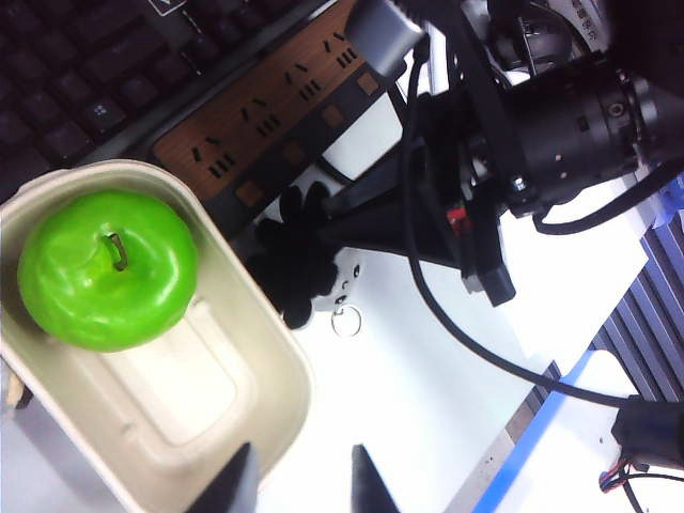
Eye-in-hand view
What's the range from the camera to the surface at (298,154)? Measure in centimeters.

Somewhere near 31.8 cm.

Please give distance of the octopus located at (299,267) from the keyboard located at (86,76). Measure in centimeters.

Estimated: 15.2 cm.

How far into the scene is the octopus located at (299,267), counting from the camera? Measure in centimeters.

29.5 cm.

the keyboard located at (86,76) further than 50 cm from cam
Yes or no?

no

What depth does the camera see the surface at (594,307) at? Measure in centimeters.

51.1 cm.

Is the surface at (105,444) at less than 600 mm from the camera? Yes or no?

yes

